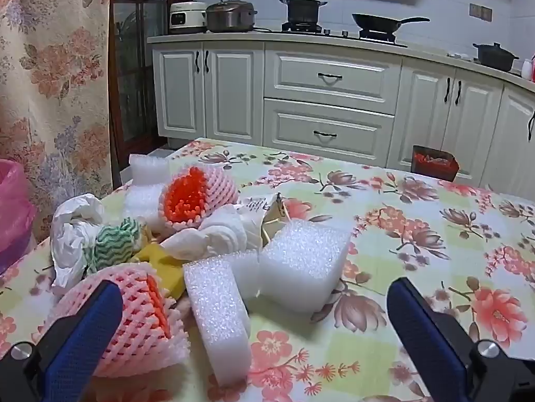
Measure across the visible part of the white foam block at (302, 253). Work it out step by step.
Real size ≈ 8.3 cm
Edges: (290, 310), (310, 221)
Apparent size = sqrt((310 - 290)^2 + (310 - 221)^2) = 91 px
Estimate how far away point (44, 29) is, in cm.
47.9
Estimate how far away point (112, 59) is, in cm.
173.2
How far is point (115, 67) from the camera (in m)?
1.818
